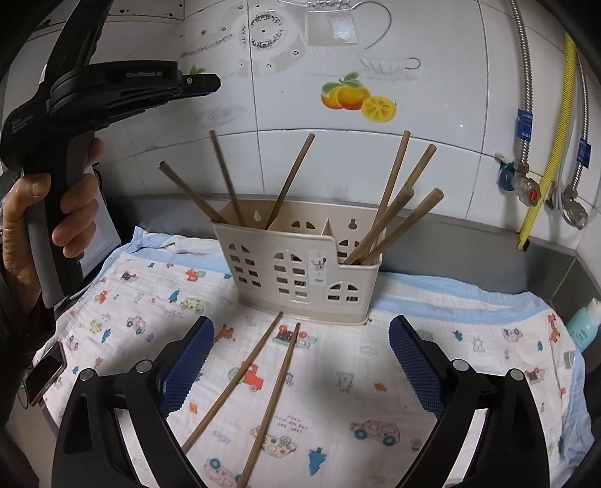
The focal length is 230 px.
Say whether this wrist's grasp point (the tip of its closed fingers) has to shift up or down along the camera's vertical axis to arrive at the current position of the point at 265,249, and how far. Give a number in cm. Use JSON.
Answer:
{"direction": "up", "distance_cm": 4.3}

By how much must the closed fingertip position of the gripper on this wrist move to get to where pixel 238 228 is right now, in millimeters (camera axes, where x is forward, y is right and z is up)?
(112, -67, 65)

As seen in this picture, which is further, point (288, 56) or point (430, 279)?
point (430, 279)

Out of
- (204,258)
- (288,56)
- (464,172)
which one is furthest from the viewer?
(204,258)

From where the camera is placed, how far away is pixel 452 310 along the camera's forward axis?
0.294 m

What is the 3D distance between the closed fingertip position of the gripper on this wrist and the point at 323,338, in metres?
0.172

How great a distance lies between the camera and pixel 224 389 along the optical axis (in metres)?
0.230

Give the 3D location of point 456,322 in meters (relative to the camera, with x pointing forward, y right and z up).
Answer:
(0.275, 0.232, -0.099)

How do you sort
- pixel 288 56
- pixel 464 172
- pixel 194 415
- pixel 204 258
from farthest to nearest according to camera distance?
pixel 204 258 → pixel 464 172 → pixel 288 56 → pixel 194 415

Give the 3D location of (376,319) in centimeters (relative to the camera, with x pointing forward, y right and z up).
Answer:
(30.1, 10.6, -8.9)

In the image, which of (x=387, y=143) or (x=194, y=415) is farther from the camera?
(x=387, y=143)

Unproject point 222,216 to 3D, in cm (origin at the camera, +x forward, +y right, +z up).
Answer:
(27.5, -9.6, 4.9)

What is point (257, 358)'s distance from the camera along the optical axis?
264 mm

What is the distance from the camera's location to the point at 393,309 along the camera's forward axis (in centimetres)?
31.1

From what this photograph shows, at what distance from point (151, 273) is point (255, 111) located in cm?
36.0

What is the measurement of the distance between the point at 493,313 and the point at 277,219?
14.69 inches

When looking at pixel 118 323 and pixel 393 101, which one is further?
pixel 118 323

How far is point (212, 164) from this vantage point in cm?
36.7

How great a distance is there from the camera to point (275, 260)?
0.253m

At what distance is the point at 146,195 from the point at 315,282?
47.1 centimetres

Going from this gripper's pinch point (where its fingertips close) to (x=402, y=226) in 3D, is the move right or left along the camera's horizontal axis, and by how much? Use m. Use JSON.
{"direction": "right", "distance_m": 0.073}

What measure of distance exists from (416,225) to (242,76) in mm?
337

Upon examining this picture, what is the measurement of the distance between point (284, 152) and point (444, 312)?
34.3 centimetres

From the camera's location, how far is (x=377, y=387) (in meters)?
0.222

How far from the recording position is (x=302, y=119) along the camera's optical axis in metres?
0.283

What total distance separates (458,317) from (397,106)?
0.312 m

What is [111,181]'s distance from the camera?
475 millimetres
